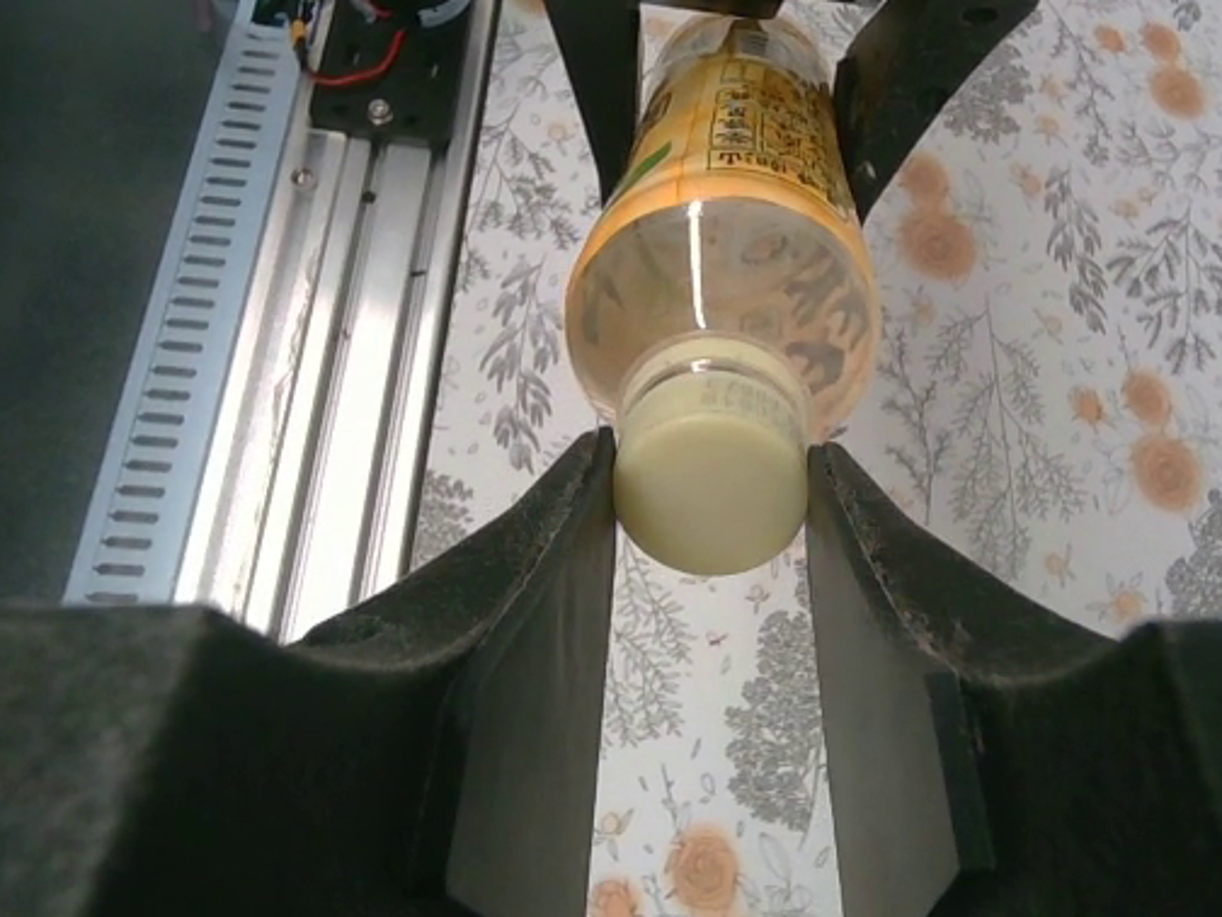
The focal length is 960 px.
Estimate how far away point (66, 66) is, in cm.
47.0
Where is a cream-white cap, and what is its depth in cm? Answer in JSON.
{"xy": [711, 420], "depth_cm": 13.5}
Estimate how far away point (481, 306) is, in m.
0.466
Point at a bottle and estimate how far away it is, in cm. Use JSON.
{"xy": [723, 316], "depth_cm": 16.8}
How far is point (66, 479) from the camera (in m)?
0.401
